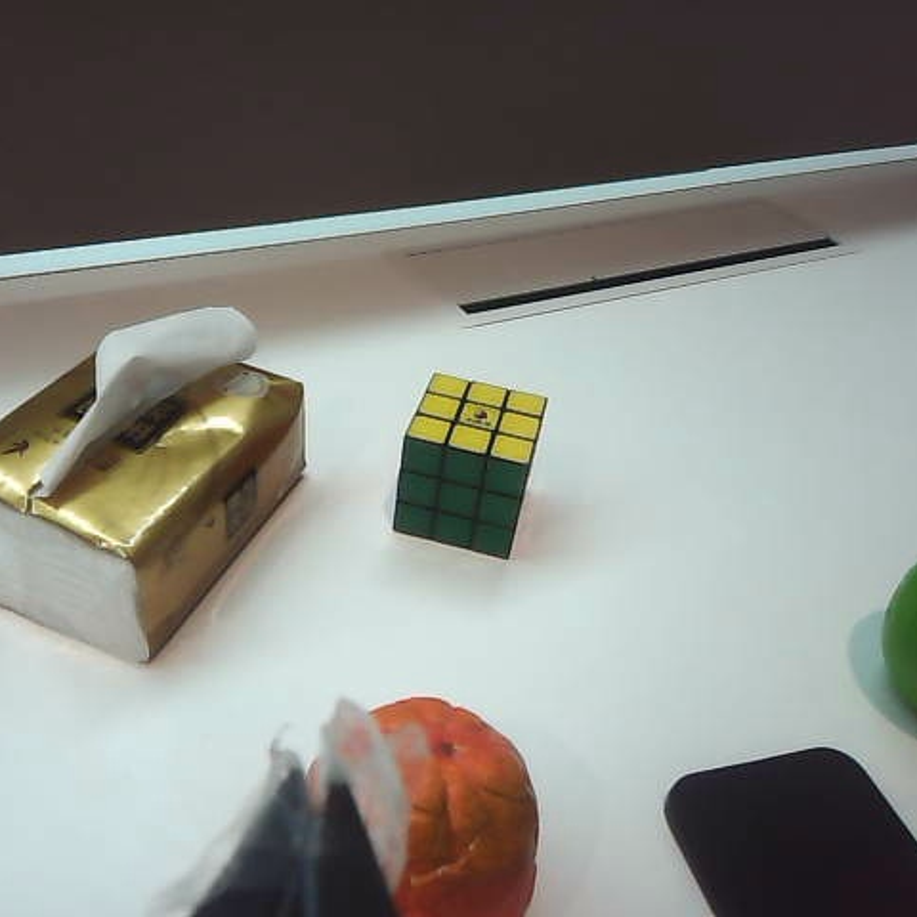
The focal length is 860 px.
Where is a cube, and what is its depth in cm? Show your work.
Position in the image: (470, 434)
Opposite edges: (445, 544), (484, 382)
Apparent size = sqrt((484 - 445)^2 + (544 - 382)^2) = 167 px
Physical size ≈ 7.9 cm
Depth = focal length * physical size / apparent size = 860 * 7.9 / 167 = 40.7 cm
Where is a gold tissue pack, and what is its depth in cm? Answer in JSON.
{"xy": [109, 558], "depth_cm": 31.3}
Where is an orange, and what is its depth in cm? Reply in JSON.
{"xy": [470, 864], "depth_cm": 22.9}
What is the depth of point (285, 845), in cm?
8.6
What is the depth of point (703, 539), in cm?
42.9
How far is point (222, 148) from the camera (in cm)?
57.0
